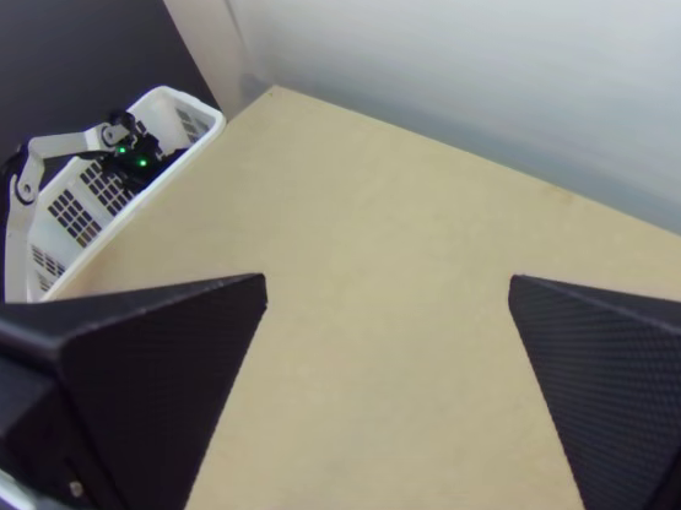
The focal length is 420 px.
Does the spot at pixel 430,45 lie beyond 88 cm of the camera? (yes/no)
No
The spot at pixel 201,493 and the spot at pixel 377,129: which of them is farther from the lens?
The spot at pixel 377,129
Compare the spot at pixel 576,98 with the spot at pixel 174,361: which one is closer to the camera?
The spot at pixel 174,361
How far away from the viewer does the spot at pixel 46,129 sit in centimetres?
~124.6 cm
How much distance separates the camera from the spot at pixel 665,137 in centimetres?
~40.3 cm
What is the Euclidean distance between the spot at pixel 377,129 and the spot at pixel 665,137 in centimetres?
~42.5 cm
